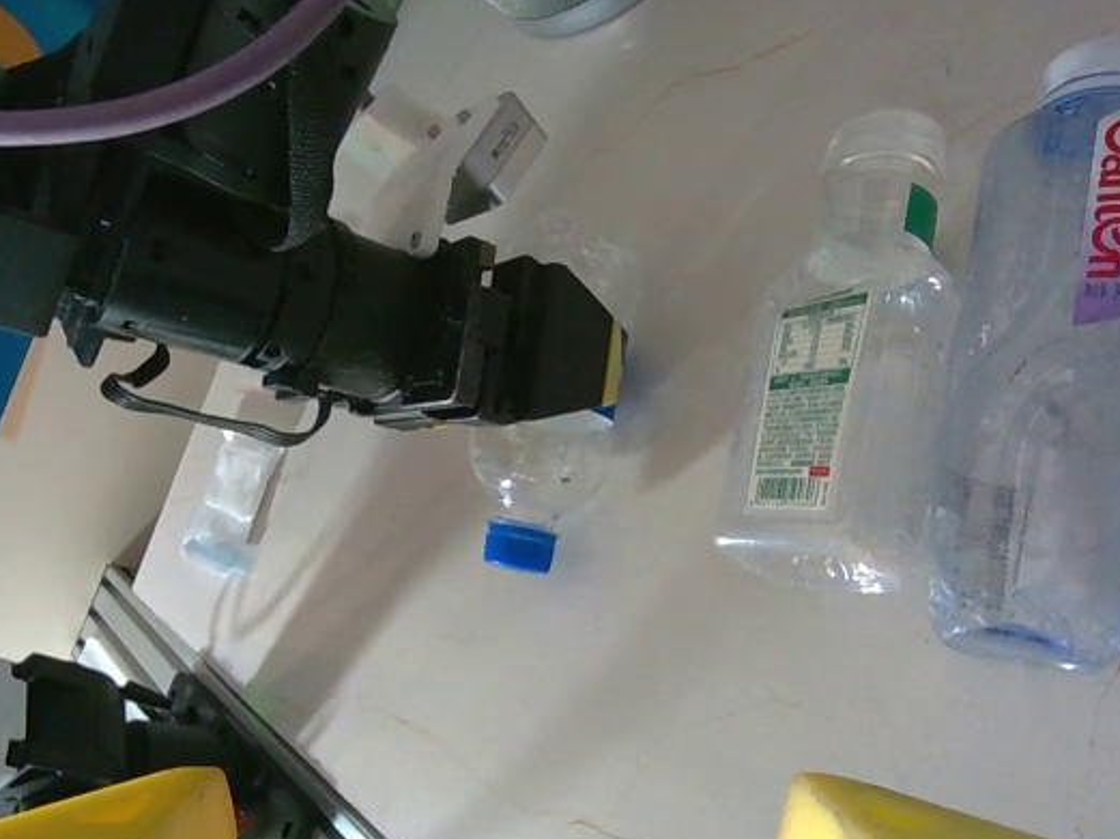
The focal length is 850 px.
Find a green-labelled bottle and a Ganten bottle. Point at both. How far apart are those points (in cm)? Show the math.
Green-labelled bottle: pixel (833, 405), depth ≈ 25.2 cm
Ganten bottle: pixel (1047, 405), depth ≈ 22.3 cm
Difference across the image ≈ 4.7 cm
Depth difference = 25.2 − 22.3 = 2.9 cm
Straight-line distance = √(difference across the image² + depth difference²) = √(4.7² + 2.9²) = 5.5 cm
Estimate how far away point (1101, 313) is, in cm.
21.8
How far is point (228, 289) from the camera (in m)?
0.257
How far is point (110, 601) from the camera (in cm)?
74.5
